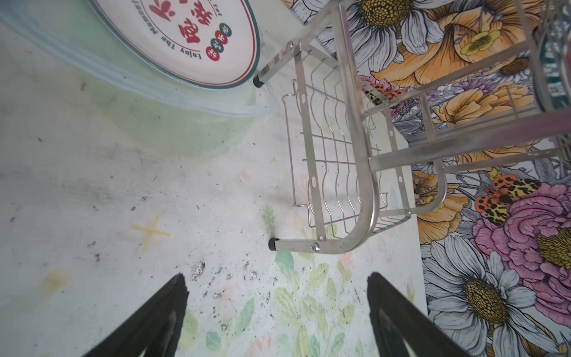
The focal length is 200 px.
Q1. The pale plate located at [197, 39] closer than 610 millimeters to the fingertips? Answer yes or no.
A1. Yes.

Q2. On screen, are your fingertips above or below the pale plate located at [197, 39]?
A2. Below.

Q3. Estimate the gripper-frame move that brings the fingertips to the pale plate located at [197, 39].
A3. Left 105 millimeters, up 115 millimeters and forward 238 millimeters.

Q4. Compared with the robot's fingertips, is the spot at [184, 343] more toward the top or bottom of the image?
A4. Bottom.

